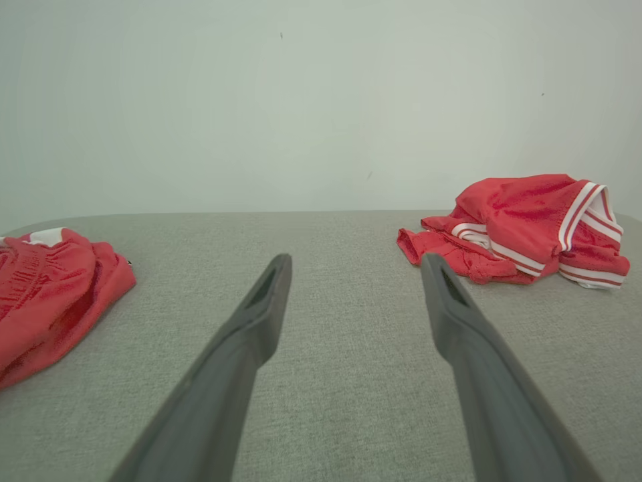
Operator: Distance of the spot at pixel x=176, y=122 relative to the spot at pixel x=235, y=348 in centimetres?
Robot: 64 cm.
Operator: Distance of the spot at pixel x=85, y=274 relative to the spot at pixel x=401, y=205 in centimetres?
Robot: 62 cm.
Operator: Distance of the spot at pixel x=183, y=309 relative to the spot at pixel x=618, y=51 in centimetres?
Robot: 98 cm.
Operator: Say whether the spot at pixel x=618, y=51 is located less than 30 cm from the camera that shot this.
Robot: No.
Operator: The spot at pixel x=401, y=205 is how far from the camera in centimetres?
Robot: 75 cm.
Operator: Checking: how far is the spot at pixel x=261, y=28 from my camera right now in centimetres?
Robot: 56 cm.
